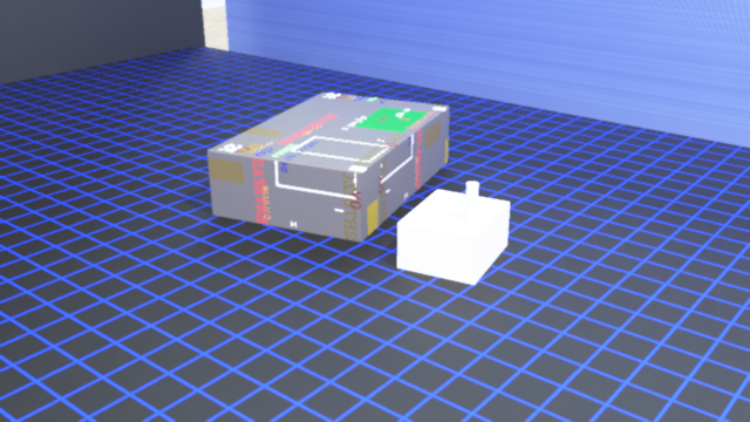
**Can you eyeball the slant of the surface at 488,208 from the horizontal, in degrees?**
Roughly 0 degrees.

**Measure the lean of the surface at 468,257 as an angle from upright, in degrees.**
Roughly 0 degrees.

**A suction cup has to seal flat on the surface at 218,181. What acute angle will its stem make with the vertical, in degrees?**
Roughly 90 degrees.

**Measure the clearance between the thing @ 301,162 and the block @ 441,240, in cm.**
Roughly 4.5 cm.

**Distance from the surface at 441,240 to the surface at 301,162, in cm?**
Roughly 14.1 cm.

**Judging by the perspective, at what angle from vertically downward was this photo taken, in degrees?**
Roughly 67 degrees.

